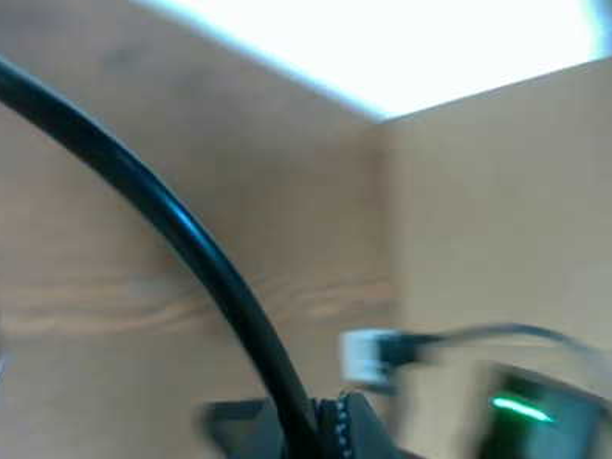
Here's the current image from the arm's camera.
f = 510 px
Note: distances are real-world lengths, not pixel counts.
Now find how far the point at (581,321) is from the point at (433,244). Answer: About 25.9 centimeters
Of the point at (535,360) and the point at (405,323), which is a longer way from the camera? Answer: The point at (405,323)
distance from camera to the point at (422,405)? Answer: About 83.4 centimeters
